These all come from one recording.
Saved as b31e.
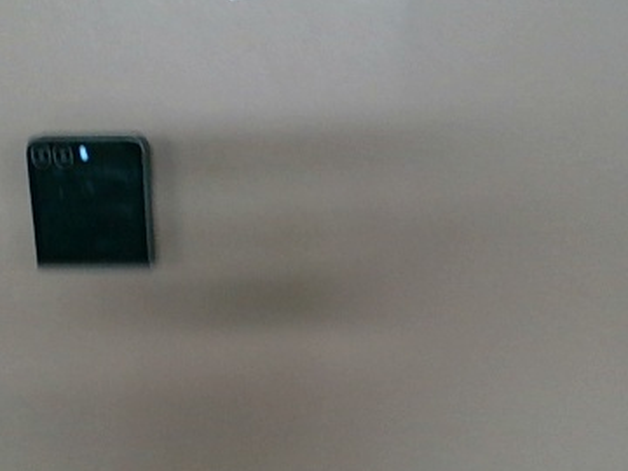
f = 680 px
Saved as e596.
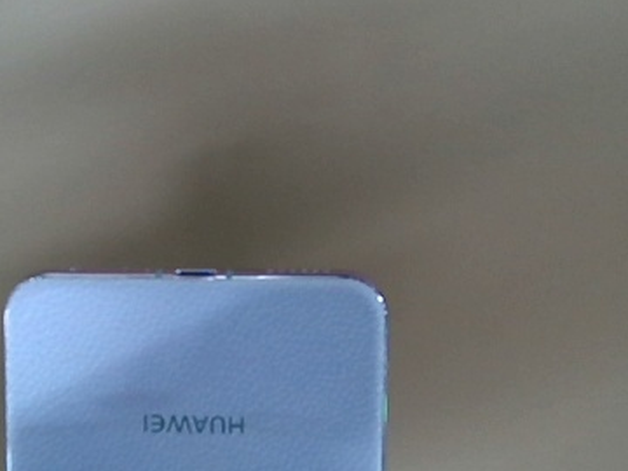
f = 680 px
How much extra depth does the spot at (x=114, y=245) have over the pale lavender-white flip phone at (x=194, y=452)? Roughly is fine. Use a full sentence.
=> The spot at (x=114, y=245) sits deeper in the scene than the pale lavender-white flip phone at (x=194, y=452), by 0.15m.
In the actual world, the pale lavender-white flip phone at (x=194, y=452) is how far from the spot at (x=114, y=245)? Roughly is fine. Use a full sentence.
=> As the crow flies, the pale lavender-white flip phone at (x=194, y=452) to the spot at (x=114, y=245) is 0.17m.
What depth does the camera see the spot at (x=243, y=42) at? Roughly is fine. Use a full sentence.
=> The photo places the spot at (x=243, y=42) at a depth of 0.26m.
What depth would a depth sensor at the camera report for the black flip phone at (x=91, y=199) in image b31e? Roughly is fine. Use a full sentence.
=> The camera is separated from the black flip phone at (x=91, y=199) in image b31e by 0.40m.
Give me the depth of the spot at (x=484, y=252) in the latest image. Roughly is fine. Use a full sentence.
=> The depth at the spot at (x=484, y=252) in the latest image is 0.32m.
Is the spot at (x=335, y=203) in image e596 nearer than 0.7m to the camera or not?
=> yes
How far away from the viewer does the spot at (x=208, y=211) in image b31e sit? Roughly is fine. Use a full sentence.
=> Measured from the camera, the spot at (x=208, y=211) in image b31e is 0.42m away.
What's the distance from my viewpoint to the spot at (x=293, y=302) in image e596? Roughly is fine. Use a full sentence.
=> The distance from the camera to the spot at (x=293, y=302) in image e596 is 0.13m.
